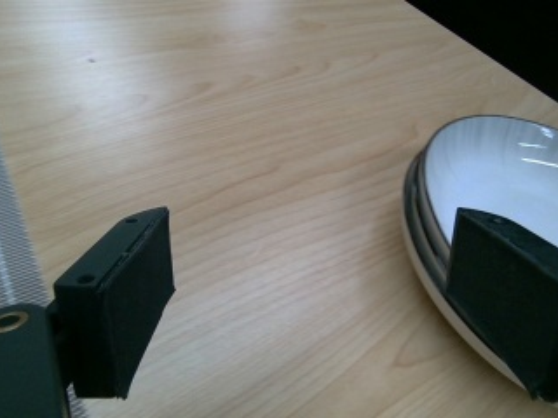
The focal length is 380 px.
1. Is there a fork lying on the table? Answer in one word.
No
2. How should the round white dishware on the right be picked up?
Grip it gently by the rim and lift slowly, keeping it level so nothing slips or chips.
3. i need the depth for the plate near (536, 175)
The plate near (536, 175) sits about 249 millimetres away.
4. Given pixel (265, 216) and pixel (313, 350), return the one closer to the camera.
Pixel (313, 350) sits closer.
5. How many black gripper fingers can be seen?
Two fingers
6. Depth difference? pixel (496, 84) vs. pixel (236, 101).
That's about 111 millimetres.
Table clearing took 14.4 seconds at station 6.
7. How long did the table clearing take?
The table clearing took 14.4 seconds.
